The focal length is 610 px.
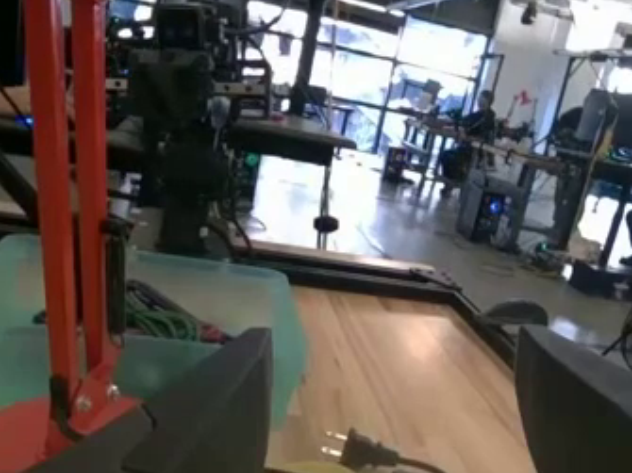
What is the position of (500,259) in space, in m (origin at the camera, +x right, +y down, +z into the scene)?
(1.431, 0.176, 4.650)

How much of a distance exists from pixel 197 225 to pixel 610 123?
4258 millimetres

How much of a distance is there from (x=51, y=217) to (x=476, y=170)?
5.00m

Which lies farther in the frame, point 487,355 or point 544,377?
point 487,355

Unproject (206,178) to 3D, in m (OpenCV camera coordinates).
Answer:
(-0.125, -0.067, 0.713)

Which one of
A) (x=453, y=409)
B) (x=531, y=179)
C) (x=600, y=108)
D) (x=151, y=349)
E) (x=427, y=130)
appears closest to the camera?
(x=151, y=349)

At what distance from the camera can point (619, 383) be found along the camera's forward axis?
0.258 ft

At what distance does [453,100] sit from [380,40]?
818 millimetres

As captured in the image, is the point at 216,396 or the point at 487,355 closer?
the point at 216,396

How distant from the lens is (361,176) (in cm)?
545.5

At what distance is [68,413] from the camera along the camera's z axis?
0.30m

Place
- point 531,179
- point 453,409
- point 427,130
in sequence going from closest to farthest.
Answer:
point 453,409
point 531,179
point 427,130

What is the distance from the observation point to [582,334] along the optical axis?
335.0 cm

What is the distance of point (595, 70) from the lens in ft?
16.58

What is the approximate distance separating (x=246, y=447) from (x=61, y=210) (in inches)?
8.09

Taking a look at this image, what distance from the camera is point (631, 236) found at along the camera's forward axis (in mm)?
4412

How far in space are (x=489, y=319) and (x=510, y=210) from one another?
14.283 feet

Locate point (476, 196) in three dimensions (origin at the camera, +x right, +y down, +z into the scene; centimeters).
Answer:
(132.2, -32.2, 496.8)

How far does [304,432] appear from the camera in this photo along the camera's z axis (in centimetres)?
45.4

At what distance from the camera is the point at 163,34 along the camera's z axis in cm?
58.0

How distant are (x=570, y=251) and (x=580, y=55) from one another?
1.70m

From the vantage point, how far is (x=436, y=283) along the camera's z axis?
851 millimetres

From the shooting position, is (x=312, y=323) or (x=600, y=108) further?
(x=600, y=108)
